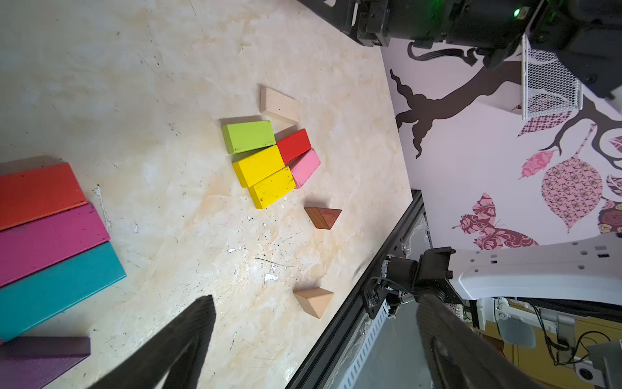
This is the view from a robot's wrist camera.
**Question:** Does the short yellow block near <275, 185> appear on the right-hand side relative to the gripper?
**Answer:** no

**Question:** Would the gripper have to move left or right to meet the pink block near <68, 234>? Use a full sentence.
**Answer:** The side of the gripper that the pink block near <68, 234> is on is the left.

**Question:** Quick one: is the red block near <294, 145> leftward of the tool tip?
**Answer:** yes

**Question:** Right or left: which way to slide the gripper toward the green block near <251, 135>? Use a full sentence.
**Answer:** The green block near <251, 135> lies to the gripper's left.

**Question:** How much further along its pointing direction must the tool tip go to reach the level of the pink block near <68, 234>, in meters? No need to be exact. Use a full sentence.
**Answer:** The axial distance from the jaws to the pink block near <68, 234> is 0.06 m.

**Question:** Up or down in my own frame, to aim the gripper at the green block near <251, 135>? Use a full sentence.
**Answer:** In the tool frame, the vertical direction toward the green block near <251, 135> is up.

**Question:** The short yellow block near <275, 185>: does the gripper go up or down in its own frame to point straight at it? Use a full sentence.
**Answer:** To aim directly at the short yellow block near <275, 185>, the end effector must shift, in its own frame, down.

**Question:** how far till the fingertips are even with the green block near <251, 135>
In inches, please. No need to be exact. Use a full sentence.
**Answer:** For the fingertips to be even with the green block near <251, 135>, the arm must advance 8 in.

